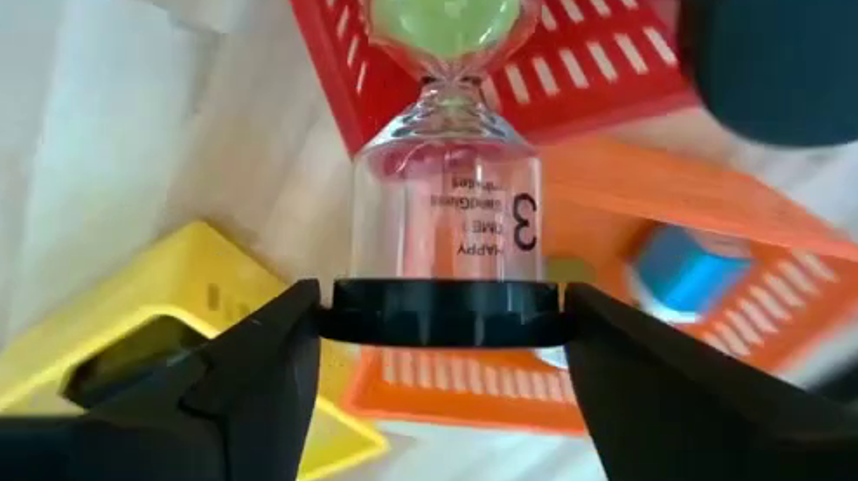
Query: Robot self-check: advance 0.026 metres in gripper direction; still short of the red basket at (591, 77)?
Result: yes
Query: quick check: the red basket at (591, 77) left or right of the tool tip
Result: right
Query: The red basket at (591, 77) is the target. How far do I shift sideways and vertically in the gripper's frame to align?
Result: right 0.037 metres and up 0.038 metres
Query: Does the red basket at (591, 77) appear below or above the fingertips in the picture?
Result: above
